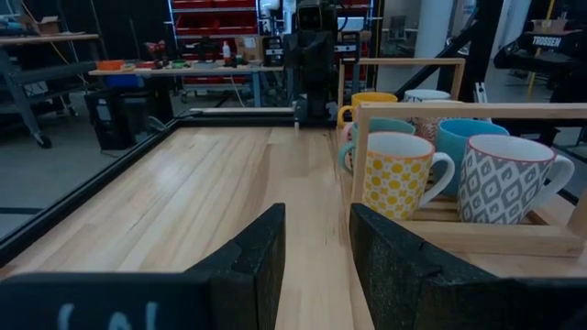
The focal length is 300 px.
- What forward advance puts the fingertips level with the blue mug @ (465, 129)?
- 34.8 centimetres in the pointing direction.
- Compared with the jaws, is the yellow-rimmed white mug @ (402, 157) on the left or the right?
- Right, no doubt.
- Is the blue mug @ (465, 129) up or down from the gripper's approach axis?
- Move the gripper down.
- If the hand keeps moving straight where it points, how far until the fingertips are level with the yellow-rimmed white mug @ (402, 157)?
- Roughly 20.3 centimetres.
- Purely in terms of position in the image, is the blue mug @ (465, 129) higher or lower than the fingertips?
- The blue mug @ (465, 129) is higher in the image.
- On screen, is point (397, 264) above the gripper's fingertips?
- No.
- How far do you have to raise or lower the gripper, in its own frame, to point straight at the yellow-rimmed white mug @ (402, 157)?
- It's 4.1 centimetres down in the gripper's frame.
